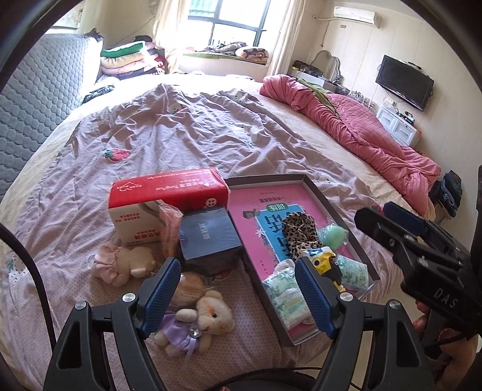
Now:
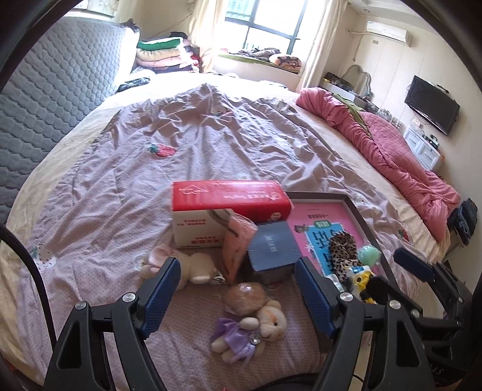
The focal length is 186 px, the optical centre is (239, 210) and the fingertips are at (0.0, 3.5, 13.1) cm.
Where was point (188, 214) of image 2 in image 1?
[122, 210]
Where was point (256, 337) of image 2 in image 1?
[196, 329]
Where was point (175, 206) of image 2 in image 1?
[111, 203]
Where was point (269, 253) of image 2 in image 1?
[202, 241]
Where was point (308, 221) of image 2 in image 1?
[260, 205]
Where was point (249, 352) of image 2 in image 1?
[189, 346]
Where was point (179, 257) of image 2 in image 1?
[120, 252]
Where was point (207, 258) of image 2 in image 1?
[146, 251]
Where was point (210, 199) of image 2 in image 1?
[143, 193]
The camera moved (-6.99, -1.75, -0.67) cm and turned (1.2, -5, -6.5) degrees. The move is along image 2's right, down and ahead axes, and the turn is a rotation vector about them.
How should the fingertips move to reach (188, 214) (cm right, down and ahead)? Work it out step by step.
In image 1: (122, 210)
Lens distortion: too large to triangulate
Depth ≈ 22.8 cm
Right of the camera = (x − centre x) × depth / focal length = (188 − 239) × 22.8 / 186 = -6.3 cm
Down from the camera = (y − centre y) × depth / focal length = (214 − 210) × 22.8 / 186 = 0.5 cm
Offset = (right, down, depth) − fingertips = (-6.3, 0.5, 22.8) − (0.0, 3.5, 13.1) = (-6.3, -3.0, 9.7) cm
Between the fingers? no
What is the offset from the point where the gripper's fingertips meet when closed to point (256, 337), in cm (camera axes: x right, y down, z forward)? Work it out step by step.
In image 1: (196, 329)
Lens distortion: too large to triangulate
Depth ≈ 18.6 cm
Right of the camera ≈ 2.2 cm
Down from the camera ≈ 15.4 cm
Offset = (right, down, depth) − fingertips = (2.2, 15.4, 18.6) − (0.0, 3.5, 13.1) = (2.2, 11.9, 5.5) cm
Between the fingers? no
